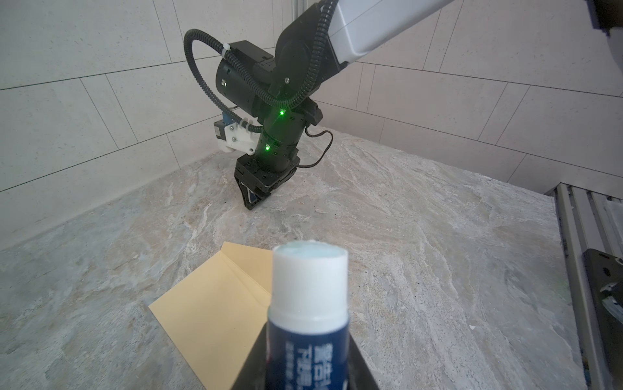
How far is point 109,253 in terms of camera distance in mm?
346

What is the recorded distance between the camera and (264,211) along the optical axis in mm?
416

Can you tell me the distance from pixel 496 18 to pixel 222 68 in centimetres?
54.4

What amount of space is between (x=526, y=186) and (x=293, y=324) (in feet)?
2.358

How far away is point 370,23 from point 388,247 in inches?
11.07

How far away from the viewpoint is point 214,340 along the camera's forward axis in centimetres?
25.6

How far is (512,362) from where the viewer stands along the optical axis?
241 mm

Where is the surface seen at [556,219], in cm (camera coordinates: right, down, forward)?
(47.8, 2.0, 40.6)

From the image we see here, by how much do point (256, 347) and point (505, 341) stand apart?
0.332 meters

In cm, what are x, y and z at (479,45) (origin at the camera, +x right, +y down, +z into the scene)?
(38.0, -32.1, 46.3)

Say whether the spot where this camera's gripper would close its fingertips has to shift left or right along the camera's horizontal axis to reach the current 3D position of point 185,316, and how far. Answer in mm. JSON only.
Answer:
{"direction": "left", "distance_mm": 145}

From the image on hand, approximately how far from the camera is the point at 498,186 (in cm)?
48.0

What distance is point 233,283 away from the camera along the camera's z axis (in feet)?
1.011

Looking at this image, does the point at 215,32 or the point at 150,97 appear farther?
the point at 215,32

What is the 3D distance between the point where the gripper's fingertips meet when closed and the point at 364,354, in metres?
0.199

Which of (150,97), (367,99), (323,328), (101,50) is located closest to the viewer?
(323,328)

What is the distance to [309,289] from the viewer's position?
0.200ft

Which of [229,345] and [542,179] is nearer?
[229,345]

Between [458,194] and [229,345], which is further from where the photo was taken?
[458,194]

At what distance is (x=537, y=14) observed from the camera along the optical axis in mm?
401

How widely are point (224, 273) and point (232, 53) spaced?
0.883 feet

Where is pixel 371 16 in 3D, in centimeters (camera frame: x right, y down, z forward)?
(6.1, -15.5, 18.8)

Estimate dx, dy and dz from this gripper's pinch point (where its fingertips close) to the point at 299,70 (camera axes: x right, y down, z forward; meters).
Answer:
(-0.001, -0.182, 0.129)

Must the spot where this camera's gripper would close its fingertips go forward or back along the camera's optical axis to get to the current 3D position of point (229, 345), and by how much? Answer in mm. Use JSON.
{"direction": "forward", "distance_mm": 157}

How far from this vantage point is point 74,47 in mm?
352

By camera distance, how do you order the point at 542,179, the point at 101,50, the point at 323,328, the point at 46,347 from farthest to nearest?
the point at 542,179 → the point at 101,50 → the point at 46,347 → the point at 323,328

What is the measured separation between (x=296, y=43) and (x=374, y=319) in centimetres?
30.4
